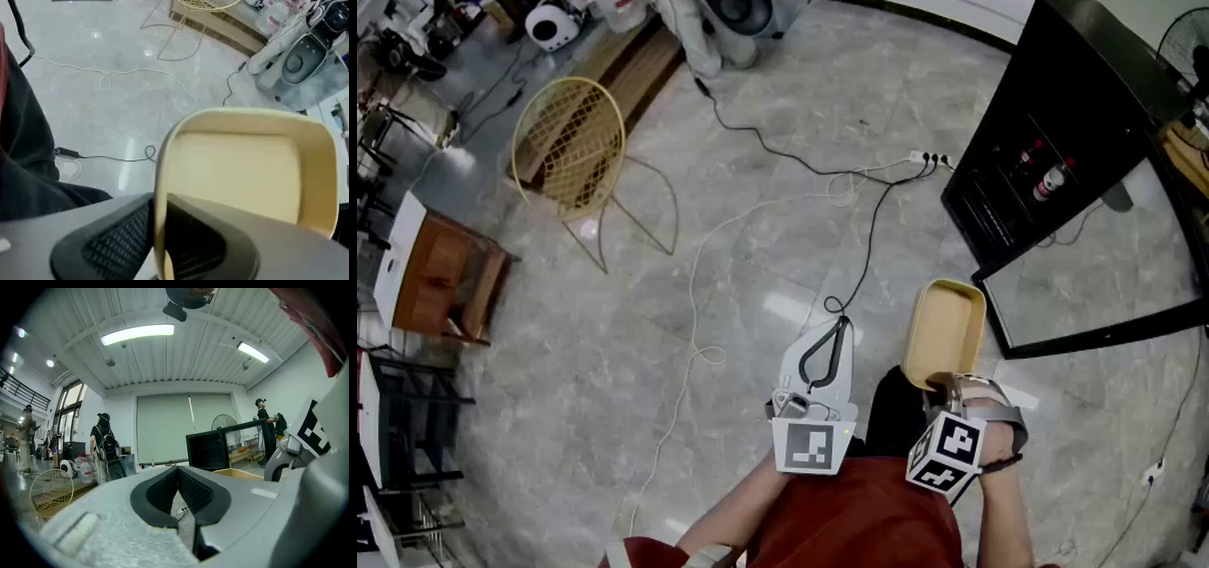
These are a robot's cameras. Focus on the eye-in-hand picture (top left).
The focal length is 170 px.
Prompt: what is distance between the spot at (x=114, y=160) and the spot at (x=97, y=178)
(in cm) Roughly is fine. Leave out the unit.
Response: 13

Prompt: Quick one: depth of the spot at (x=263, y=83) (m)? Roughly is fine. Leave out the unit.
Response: 1.61

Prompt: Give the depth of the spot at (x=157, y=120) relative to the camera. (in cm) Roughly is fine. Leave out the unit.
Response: 104

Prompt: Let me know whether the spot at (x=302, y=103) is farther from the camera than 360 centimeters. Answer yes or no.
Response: No.

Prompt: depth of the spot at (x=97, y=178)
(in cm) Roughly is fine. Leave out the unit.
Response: 81

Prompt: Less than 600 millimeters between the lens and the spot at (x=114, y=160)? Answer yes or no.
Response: No.

